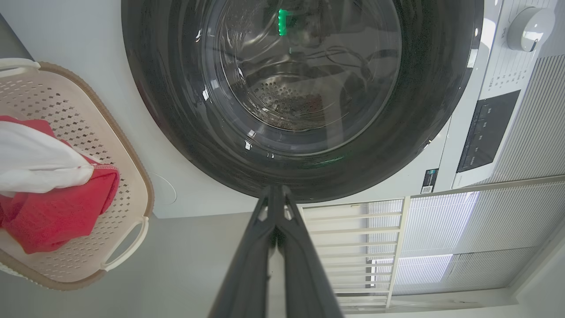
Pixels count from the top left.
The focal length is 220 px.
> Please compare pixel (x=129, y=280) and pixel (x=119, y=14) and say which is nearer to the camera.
pixel (x=119, y=14)
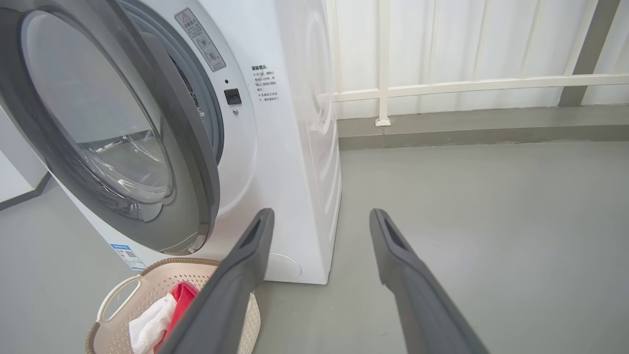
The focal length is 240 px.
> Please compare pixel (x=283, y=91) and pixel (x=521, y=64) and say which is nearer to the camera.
pixel (x=283, y=91)
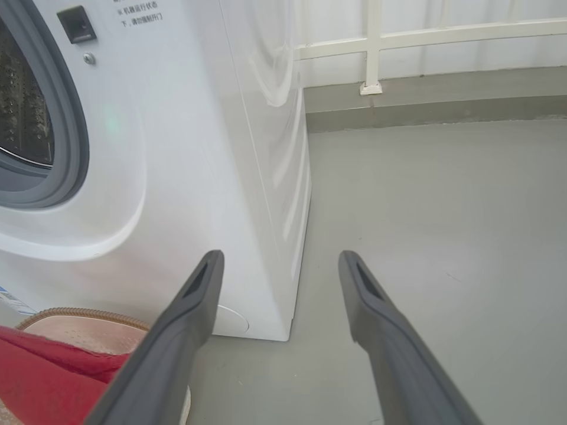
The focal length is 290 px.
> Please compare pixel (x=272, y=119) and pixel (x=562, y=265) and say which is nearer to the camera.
pixel (x=272, y=119)
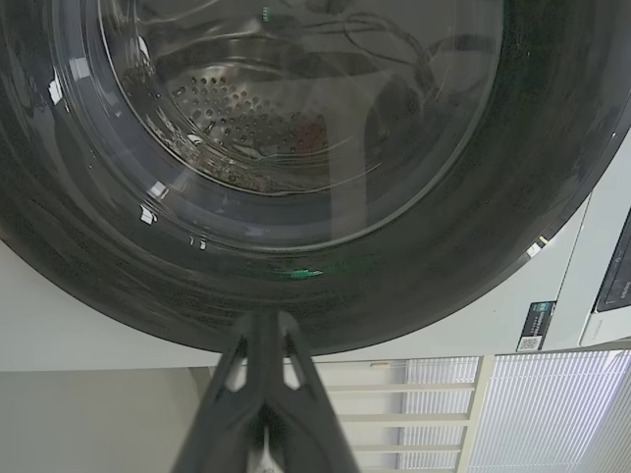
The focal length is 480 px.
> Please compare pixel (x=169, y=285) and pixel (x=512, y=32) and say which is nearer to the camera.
pixel (x=512, y=32)
